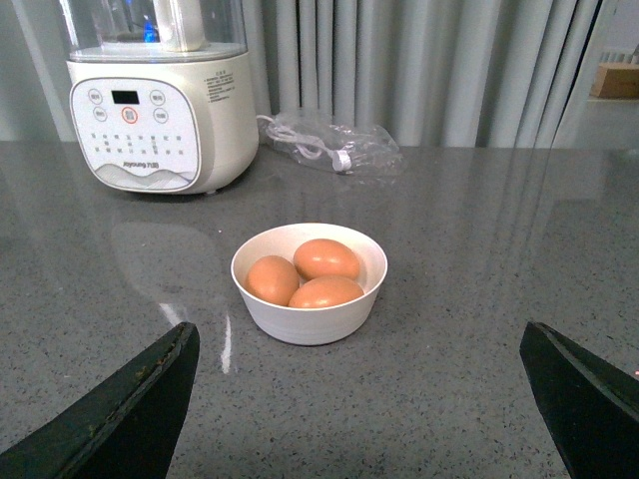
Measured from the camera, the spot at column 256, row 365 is 27.5 cm away.
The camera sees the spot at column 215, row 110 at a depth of 45.9 cm.
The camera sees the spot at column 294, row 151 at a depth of 65.6 cm.
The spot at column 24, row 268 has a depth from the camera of 38.2 cm.
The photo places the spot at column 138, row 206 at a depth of 50.2 cm.
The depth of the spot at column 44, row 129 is 76.0 cm.
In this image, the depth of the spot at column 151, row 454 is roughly 8.0 cm.
